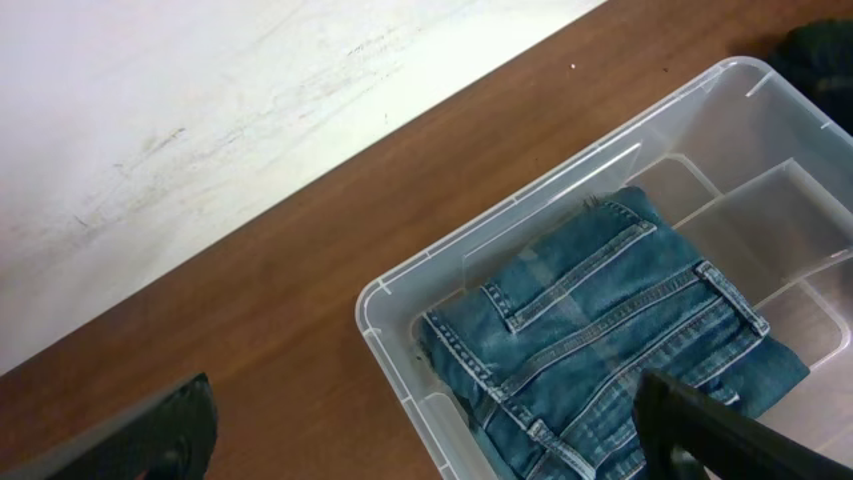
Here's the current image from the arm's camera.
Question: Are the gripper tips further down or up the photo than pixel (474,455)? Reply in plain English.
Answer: In the photo, the gripper tips appear further up.

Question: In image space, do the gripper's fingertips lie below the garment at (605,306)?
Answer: Yep.

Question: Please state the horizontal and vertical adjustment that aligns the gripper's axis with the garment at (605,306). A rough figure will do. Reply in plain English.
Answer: In the tool frame, pointing the fingers straight at the garment at (605,306) calls for a shift of 14 centimetres to the right and 13 centimetres down.

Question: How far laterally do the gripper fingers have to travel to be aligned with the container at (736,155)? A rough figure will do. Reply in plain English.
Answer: The left/right displacement of the container at (736,155) relative to the tool tip is 29 centimetres to the right.

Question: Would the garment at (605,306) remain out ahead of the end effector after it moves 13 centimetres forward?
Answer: Yep.

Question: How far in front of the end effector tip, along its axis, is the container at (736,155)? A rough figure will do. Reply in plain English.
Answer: For the fingertips to be even with the container at (736,155), the arm must advance 33 centimetres.

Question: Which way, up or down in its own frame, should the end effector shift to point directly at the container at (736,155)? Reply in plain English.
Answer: In gripper coordinates, pointing straight at the container at (736,155) requires the gripper to move down.

